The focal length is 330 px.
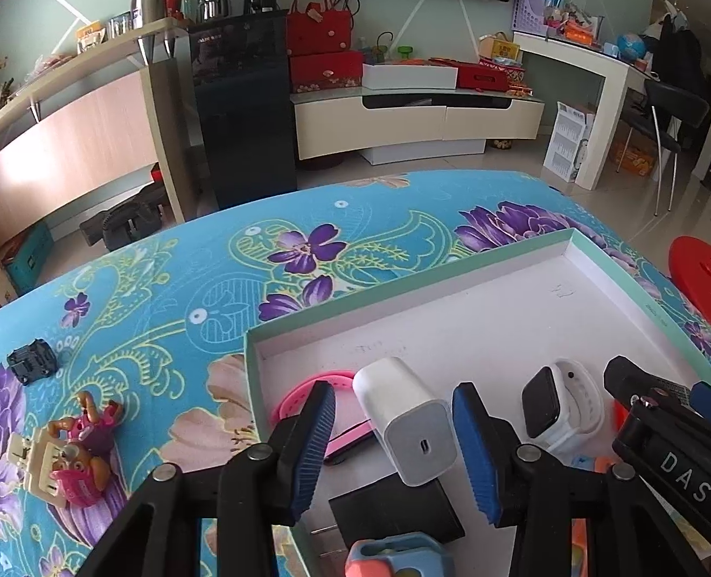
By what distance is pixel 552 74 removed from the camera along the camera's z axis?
155.3 cm

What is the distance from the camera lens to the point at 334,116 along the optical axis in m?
1.123

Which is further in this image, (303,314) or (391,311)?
(391,311)

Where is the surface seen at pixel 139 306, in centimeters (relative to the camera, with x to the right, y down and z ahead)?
(-18.9, 1.3, 24.4)

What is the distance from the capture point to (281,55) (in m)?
0.871

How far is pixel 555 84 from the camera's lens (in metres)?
1.618

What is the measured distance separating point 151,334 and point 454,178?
0.355m

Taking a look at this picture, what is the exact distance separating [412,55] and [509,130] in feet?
2.070

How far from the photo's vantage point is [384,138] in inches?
49.43

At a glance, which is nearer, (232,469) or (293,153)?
(232,469)

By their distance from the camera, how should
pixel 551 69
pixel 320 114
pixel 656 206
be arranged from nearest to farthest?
1. pixel 320 114
2. pixel 656 206
3. pixel 551 69

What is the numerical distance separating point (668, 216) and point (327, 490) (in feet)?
7.439

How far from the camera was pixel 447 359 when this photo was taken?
20.3 cm

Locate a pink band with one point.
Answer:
[296, 400]

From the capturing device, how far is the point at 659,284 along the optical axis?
0.238 metres

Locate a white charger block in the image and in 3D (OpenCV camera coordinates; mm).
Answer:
[412, 427], at (18, 45, 100)

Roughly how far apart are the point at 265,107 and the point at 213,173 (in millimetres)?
295

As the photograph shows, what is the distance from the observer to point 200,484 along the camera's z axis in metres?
0.066

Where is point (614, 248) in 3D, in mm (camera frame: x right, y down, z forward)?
(283, -48, 282)

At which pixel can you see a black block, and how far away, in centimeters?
(396, 513), 11.7 centimeters

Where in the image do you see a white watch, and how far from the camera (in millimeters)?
[557,408], 137 millimeters
